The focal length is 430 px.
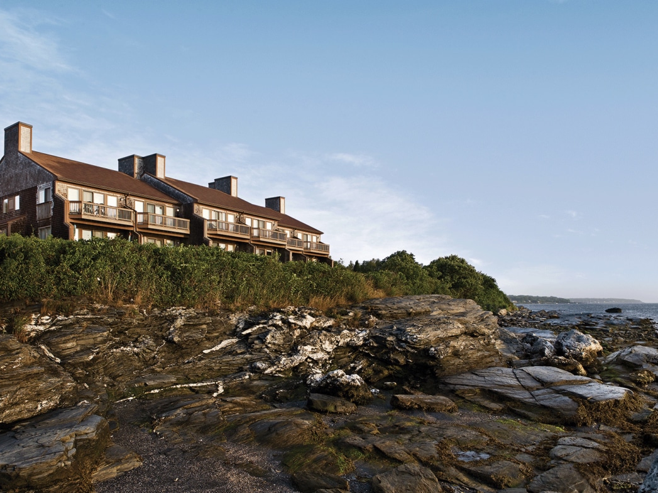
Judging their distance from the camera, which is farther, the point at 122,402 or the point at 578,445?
the point at 122,402

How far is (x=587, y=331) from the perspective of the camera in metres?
34.5

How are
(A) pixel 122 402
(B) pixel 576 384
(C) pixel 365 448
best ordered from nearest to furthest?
1. (C) pixel 365 448
2. (A) pixel 122 402
3. (B) pixel 576 384

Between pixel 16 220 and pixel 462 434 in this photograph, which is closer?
pixel 462 434

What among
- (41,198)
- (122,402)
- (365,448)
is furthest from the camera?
(41,198)

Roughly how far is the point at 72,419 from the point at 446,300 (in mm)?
19316

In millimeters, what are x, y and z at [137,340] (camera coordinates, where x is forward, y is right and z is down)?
(14515, -6520, 3209)

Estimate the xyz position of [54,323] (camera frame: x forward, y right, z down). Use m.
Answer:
(13.52, -8.72, 2.46)

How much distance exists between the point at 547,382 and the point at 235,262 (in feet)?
43.5

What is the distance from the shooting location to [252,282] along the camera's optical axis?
20102 millimetres

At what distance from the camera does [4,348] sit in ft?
36.2

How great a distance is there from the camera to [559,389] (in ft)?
45.0

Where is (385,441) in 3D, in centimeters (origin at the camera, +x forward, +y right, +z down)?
(968, 126, 437)

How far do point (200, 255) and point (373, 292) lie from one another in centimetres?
1083

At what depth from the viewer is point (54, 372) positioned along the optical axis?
37.6 feet

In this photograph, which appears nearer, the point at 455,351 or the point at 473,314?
the point at 455,351

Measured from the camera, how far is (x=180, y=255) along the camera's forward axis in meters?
18.6

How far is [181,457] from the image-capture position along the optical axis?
8.77 m

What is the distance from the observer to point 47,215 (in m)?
31.5

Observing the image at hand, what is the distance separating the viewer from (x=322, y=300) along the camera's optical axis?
71.6 ft

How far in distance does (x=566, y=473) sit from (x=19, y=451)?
10.3 meters

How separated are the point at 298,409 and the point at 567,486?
21.6ft

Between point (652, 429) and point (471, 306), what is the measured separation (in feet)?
43.1
